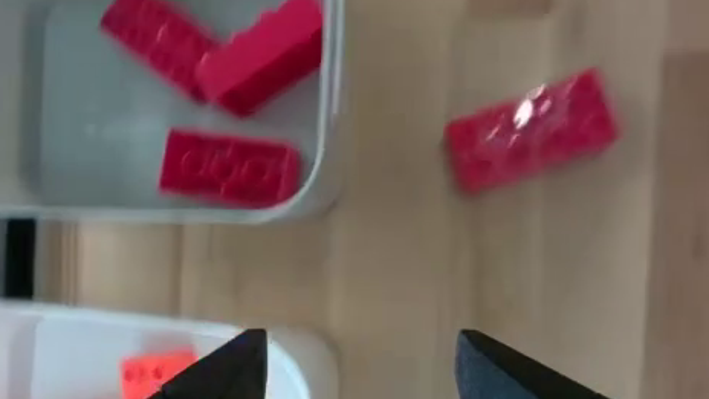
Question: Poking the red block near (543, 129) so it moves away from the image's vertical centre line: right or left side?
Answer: left

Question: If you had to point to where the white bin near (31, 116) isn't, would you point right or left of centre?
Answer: right

